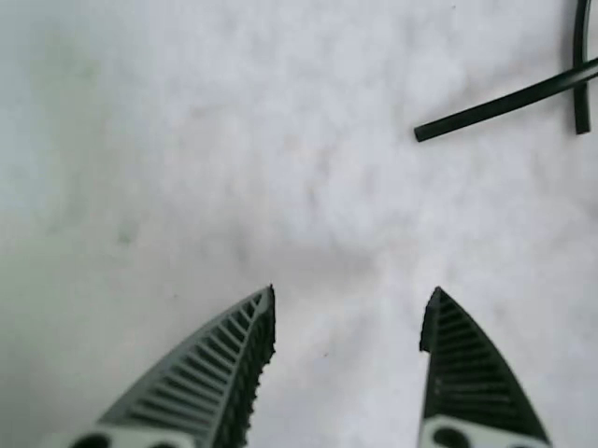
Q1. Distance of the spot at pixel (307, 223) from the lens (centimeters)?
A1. The depth is 13.1cm.

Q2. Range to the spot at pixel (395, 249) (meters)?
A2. 0.129m.

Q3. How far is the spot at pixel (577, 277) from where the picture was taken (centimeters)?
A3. I'd say 12.5cm.

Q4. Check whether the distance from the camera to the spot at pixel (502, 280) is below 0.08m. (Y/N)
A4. N

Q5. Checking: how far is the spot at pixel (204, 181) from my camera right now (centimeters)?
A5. I'd say 13.2cm.

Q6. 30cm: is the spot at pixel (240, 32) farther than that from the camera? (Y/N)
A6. N

